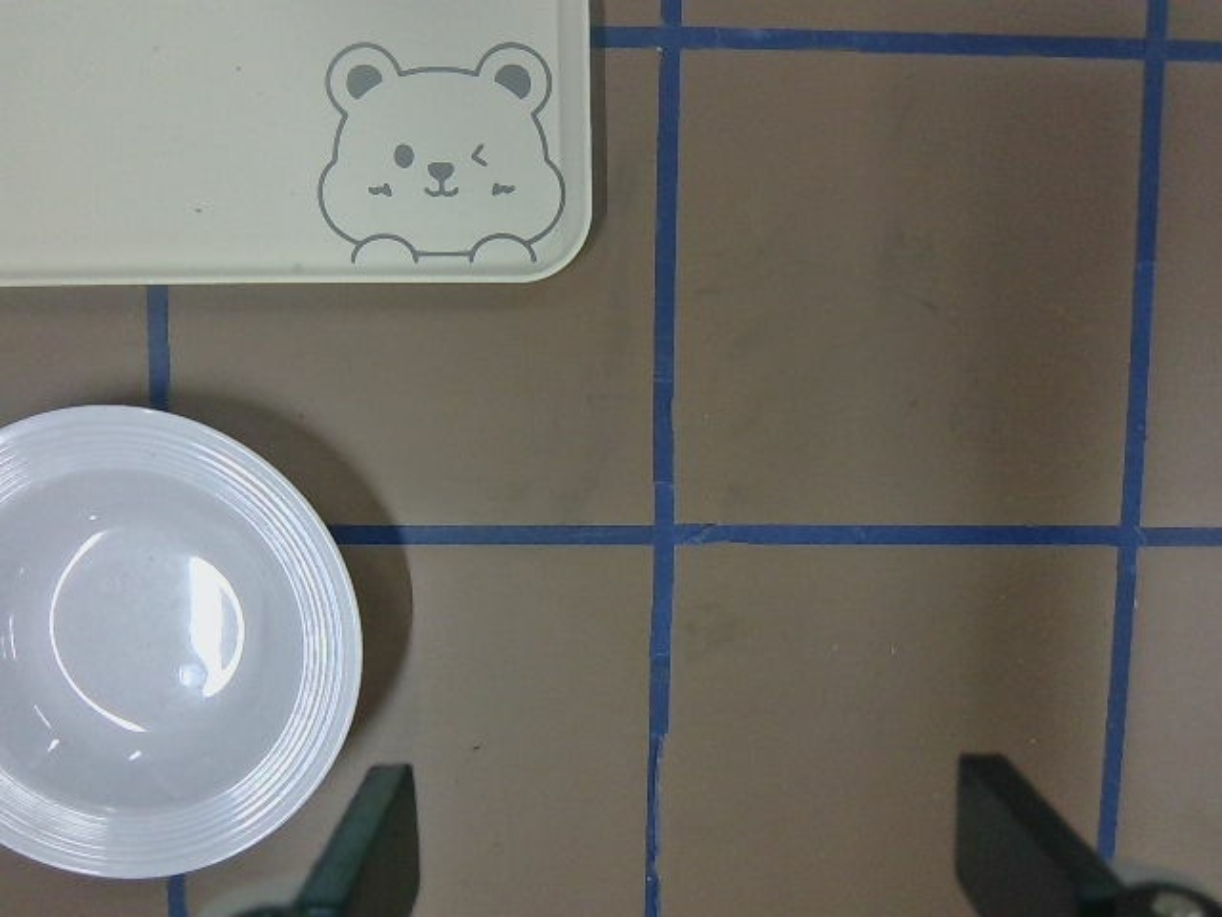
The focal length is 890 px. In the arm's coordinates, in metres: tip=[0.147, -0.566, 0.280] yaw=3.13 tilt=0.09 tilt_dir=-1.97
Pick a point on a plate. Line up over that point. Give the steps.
Plate: pixel (180, 621)
Going straight down, the gripper lands at: (622, 558)
Error right in the image: about -0.217 m
Error up in the image: about -0.026 m
Image right, in the arm's axes = (cos(yaw), sin(yaw)) = (cos(3.13), sin(3.13)) = (-1.000, 0.012)
Image up, in the arm's axes = (-sin(yaw), cos(yaw)) = (-0.012, -1.000)
Move = error right * image right + error up * image up = -0.217 * (-1.000, 0.012) + (-0.026) * (-0.012, -1.000) = (0.217, 0.023) m
Target = tip + move = (0.147, -0.566) + (0.217, 0.023) = (0.364, -0.543) m
Length of the move = sqrt(0.217^2 + 0.023^2) = 0.218 m
Lined up before the move (within 0.02 m)? 0.218 >= 0.02, so no
